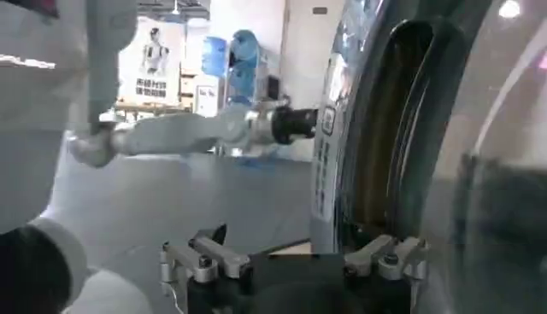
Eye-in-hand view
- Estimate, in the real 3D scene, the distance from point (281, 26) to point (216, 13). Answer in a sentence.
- It comes to 0.77 m.
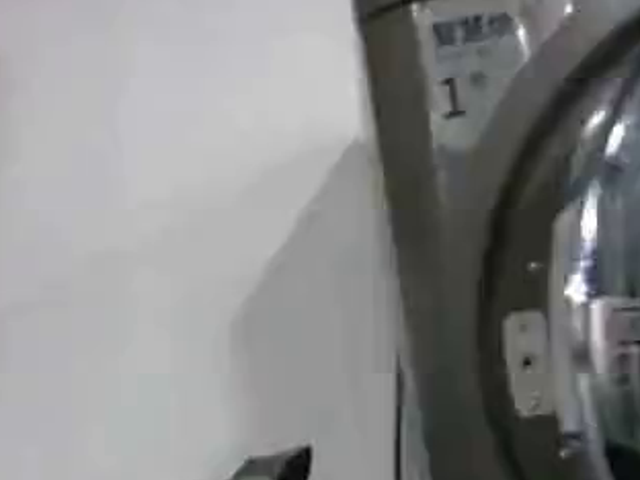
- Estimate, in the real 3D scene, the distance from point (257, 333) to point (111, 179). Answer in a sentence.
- It comes to 0.35 m.
